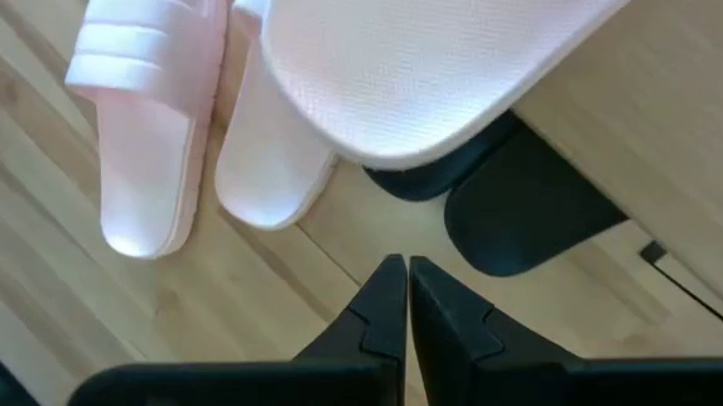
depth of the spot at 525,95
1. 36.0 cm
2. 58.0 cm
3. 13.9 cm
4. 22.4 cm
3
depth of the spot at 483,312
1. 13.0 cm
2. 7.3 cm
2
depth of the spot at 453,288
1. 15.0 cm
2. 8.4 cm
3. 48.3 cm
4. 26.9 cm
2
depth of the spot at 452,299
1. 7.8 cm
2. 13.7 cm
1
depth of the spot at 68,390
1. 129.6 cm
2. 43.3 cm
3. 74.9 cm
2
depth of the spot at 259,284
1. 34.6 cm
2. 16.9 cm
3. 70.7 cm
1
